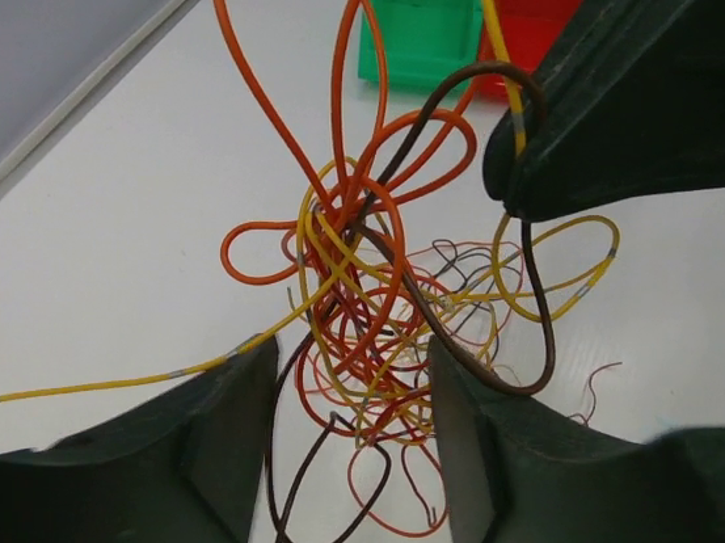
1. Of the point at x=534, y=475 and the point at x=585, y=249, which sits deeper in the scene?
the point at x=585, y=249
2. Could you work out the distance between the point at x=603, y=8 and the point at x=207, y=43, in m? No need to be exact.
0.63 m
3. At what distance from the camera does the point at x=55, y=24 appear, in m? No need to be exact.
0.54 m
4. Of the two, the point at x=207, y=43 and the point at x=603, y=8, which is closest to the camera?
the point at x=603, y=8
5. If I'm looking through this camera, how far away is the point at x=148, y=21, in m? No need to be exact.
0.64 m
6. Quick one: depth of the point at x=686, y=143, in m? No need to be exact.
0.09 m
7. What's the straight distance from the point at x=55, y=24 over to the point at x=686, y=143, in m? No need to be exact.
0.63 m
